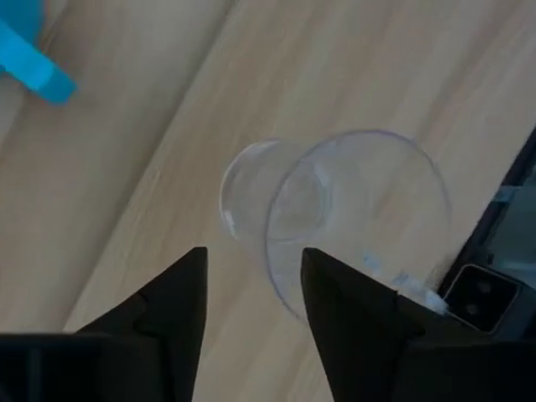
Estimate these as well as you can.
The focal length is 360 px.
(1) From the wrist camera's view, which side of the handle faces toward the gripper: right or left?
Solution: right
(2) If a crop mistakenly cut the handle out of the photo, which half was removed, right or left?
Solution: left
